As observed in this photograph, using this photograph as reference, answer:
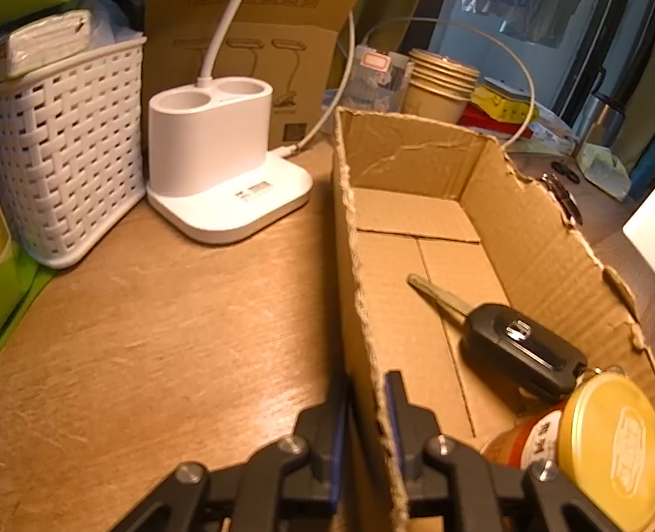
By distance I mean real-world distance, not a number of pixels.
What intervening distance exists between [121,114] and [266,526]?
21.4 cm

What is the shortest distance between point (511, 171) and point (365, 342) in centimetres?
18.3

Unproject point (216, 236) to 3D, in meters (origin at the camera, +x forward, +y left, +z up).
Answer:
(0.188, 0.065, 0.018)

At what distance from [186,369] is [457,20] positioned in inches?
100.98

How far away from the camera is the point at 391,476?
0.208 feet

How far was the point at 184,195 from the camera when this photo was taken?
0.203 metres

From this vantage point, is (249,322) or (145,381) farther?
(249,322)

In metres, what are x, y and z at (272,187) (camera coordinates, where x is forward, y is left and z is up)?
(0.224, 0.038, 0.054)

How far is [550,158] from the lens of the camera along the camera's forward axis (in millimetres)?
478

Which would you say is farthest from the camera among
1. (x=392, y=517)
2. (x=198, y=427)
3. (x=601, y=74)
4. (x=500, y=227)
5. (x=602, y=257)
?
(x=601, y=74)

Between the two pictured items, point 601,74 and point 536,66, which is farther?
point 536,66

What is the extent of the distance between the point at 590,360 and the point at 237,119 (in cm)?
24.6

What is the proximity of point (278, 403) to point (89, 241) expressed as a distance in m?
0.149

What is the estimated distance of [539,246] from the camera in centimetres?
17.1

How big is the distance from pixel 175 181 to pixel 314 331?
13.1 cm

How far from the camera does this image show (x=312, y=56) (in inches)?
9.52

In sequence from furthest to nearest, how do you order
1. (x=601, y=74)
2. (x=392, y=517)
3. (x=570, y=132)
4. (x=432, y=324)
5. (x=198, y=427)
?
(x=601, y=74) > (x=570, y=132) > (x=432, y=324) > (x=198, y=427) > (x=392, y=517)

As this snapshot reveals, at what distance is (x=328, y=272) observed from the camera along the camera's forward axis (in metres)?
0.190

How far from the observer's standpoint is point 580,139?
0.513 m

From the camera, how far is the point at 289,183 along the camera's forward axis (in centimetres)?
23.2

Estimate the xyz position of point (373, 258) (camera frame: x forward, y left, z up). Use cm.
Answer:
(20.2, -2.8, 0.5)

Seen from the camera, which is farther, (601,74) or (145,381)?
(601,74)

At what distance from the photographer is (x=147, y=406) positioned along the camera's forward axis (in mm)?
118
